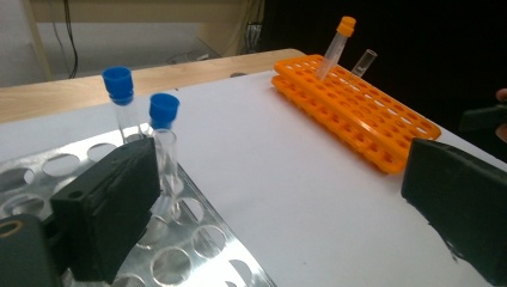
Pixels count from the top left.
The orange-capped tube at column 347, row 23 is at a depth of 38.1 cm.
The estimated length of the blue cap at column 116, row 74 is 2.2 cm.
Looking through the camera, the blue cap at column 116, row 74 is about 14.7 cm away.
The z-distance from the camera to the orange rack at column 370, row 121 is 34.1 cm.
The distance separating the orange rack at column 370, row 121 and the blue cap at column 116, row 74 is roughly 30.4 cm.
